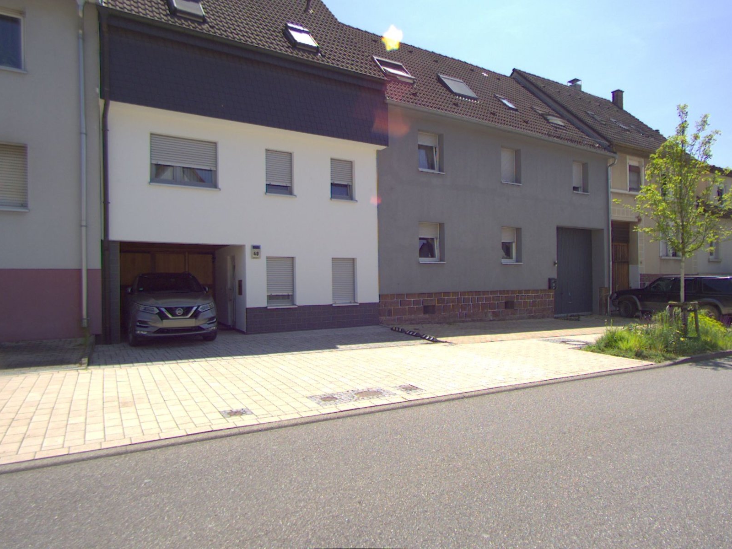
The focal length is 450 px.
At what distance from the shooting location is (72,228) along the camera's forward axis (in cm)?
953

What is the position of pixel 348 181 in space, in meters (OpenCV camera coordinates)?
(-0.50, -2.63, 13.34)

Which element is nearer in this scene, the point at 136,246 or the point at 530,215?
the point at 136,246

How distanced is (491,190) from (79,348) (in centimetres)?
1329

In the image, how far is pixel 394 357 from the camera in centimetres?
823

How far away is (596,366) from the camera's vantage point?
26.1 ft

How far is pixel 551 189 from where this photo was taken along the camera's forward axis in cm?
1795

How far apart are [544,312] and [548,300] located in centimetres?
50

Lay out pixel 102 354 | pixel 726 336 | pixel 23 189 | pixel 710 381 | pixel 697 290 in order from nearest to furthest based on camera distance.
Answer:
pixel 710 381 < pixel 102 354 < pixel 23 189 < pixel 726 336 < pixel 697 290

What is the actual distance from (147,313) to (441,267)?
29.9ft

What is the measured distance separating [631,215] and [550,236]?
6392mm

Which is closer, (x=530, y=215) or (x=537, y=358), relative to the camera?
(x=537, y=358)

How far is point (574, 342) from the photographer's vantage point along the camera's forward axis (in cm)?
1062

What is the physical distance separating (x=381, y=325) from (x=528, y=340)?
4.00 m

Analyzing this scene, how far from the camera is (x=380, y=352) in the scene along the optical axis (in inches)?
349

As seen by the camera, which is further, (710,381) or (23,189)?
(23,189)

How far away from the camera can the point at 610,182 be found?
20381mm

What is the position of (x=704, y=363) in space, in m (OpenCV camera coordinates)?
(6.48, 1.63, 8.68)

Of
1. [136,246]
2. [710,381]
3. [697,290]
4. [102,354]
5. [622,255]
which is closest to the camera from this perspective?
[710,381]

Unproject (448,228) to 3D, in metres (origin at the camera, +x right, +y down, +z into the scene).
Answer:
(2.75, -1.45, 15.04)

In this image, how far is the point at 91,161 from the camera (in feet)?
32.0

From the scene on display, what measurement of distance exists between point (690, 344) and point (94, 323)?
42.6 ft

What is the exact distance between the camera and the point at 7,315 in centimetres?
895
